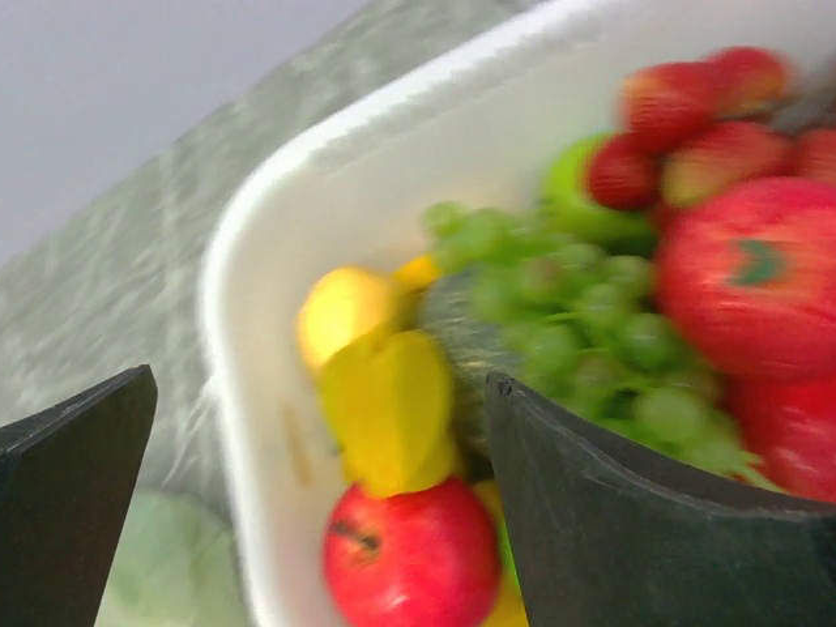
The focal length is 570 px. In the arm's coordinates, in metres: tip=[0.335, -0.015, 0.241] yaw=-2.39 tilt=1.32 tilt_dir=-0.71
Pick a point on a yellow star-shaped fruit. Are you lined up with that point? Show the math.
Yellow star-shaped fruit: pixel (387, 405)
Going straight down, the gripper lands at: (406, 439)
Gap right in the image ≈ -0.008 m
Gap up in the image ≈ 0.014 m
Image right, in the arm's axes = (cos(yaw), sin(yaw)) = (cos(-2.39), sin(-2.39)) = (-0.731, -0.683)
Image up, in the arm's axes = (-sin(yaw), cos(yaw)) = (0.683, -0.731)
Move = gap right × image right + gap up × image up = -0.008 × (-0.731, -0.683) + 0.014 × (0.683, -0.731) = (0.015, -0.005) m
Target = tip + move = (0.335, -0.015) + (0.015, -0.005) = (0.350, -0.020) m
Distance to move = √(0.015² + (-0.005)²) = 0.016 m
Lined up (within 0.02 m)? 0.016 < 0.02, so yes
